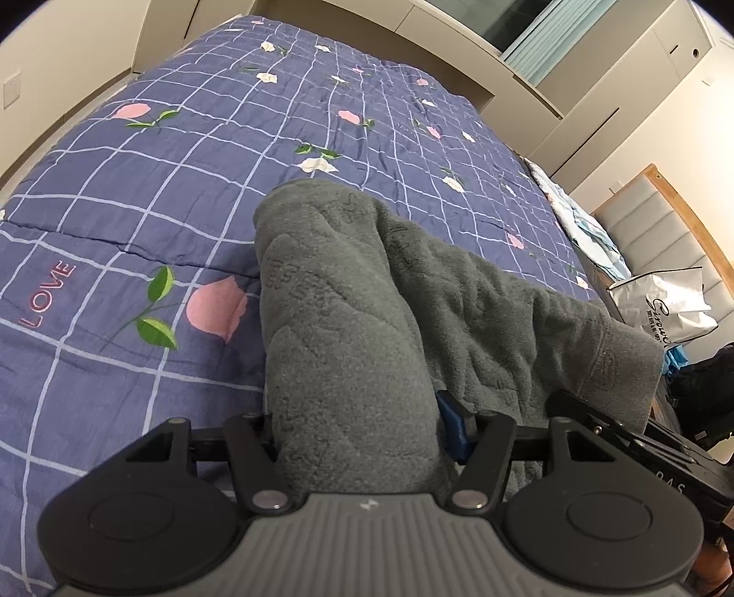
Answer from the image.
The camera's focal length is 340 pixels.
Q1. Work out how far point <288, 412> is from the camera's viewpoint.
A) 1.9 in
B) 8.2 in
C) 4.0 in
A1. C

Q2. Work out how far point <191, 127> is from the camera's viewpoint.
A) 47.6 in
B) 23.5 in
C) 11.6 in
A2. C

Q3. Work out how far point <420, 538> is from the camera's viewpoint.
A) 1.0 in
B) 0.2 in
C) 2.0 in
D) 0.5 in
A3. C

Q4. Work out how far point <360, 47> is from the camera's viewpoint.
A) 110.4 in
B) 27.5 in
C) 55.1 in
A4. C

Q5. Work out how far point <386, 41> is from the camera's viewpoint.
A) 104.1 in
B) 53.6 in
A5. B

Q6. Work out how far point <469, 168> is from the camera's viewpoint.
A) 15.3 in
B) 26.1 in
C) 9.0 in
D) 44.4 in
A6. B

